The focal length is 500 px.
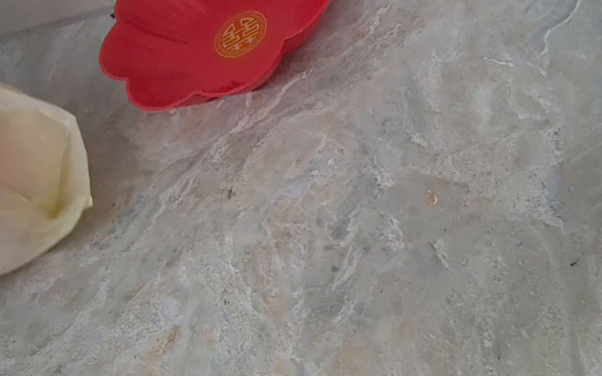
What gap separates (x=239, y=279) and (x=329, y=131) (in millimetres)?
136

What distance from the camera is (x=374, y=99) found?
43.4 cm

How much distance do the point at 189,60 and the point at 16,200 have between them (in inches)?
7.87

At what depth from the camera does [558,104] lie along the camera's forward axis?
35.9cm

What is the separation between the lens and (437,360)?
31.6cm

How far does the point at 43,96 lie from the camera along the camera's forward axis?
0.631 metres

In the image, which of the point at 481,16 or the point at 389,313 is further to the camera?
the point at 481,16

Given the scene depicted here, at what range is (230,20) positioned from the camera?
556mm

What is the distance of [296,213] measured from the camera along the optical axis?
0.412 m

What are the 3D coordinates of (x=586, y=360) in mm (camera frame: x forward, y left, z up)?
(279, -170, -96)

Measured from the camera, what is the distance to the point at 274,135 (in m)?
0.461

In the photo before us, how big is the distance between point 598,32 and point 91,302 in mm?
468

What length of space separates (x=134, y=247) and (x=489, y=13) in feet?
1.199

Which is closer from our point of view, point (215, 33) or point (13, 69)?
point (215, 33)

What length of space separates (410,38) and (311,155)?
13.6 centimetres

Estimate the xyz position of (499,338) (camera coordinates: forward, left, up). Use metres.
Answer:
(0.306, -0.126, -0.089)

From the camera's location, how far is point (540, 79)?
37.4cm

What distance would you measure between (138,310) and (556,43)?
0.395 meters

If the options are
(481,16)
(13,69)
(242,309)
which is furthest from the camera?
(13,69)

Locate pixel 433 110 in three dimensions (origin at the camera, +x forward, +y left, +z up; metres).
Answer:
(0.403, -0.111, 0.059)

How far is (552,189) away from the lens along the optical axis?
332 millimetres

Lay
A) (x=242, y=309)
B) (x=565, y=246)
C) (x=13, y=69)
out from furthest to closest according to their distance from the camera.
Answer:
1. (x=13, y=69)
2. (x=242, y=309)
3. (x=565, y=246)
